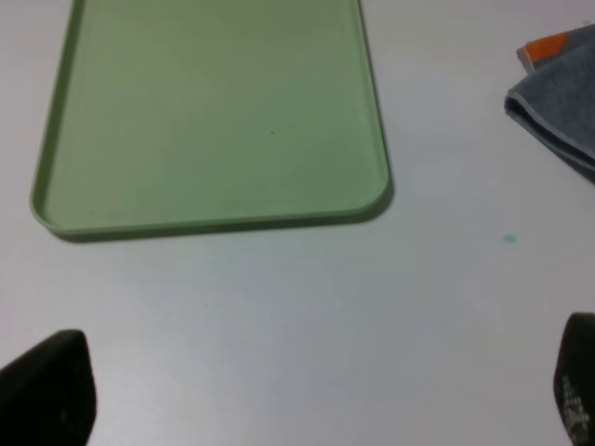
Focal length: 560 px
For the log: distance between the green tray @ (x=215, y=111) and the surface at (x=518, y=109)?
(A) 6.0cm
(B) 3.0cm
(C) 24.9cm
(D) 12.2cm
C
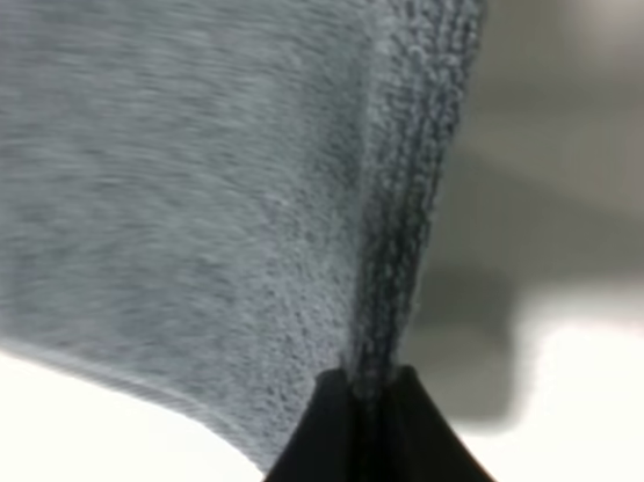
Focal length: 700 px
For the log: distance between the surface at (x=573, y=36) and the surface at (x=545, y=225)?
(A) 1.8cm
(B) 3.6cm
B
